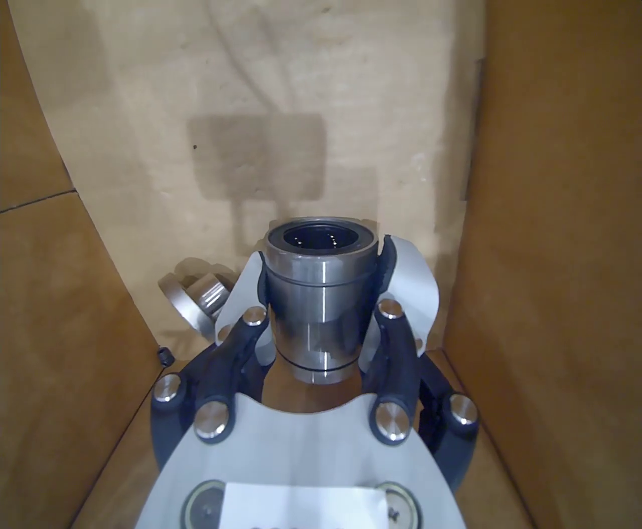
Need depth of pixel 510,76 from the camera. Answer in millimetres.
83 mm.

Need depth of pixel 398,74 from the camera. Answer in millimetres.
100 mm.

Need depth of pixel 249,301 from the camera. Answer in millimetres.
94 mm.

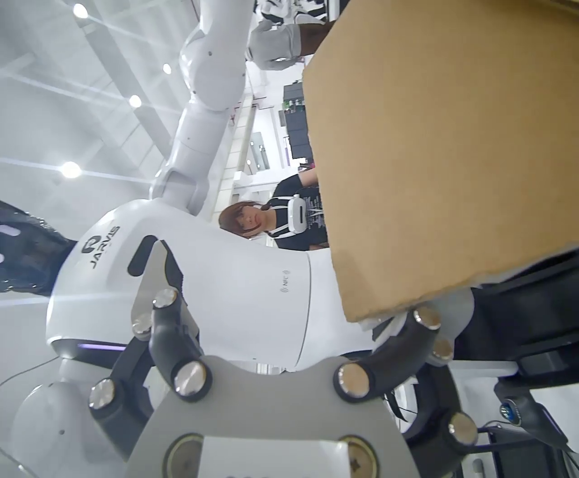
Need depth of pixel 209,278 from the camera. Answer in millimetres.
339 mm.

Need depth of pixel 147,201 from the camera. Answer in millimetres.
404 mm.

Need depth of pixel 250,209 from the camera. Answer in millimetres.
1011 mm.

